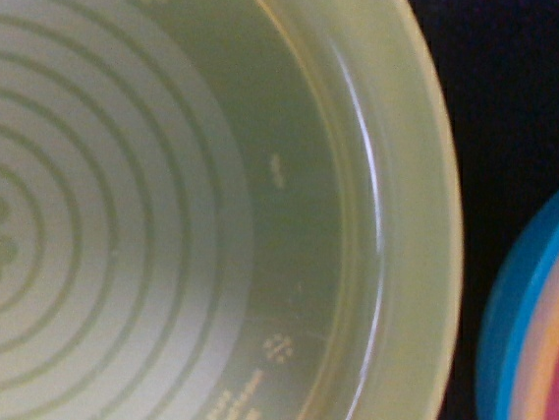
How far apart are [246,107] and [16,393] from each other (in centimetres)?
7.1

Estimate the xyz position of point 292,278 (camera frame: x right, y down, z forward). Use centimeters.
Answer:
(0.2, 1.3, 11.6)

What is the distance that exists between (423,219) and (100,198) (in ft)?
0.201

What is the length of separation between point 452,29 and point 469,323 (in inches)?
2.25

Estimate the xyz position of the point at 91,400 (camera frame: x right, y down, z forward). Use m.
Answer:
(-0.036, 0.037, 0.117)

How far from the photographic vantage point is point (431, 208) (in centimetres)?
10.3

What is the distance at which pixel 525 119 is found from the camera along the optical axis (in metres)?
0.117

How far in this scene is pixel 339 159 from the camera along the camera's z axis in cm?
11.5

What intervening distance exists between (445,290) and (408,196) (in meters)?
0.018

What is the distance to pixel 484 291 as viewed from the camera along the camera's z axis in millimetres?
117

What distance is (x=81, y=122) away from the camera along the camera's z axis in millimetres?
117

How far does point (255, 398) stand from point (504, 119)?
72 millimetres

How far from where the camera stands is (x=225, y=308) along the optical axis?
116 millimetres

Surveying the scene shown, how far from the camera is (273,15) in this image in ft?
0.380

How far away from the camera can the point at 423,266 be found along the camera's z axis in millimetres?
105

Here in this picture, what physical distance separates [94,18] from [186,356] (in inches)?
2.68

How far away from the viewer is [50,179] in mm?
117

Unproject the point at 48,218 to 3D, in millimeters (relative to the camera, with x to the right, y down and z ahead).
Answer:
(-45, 2, 117)
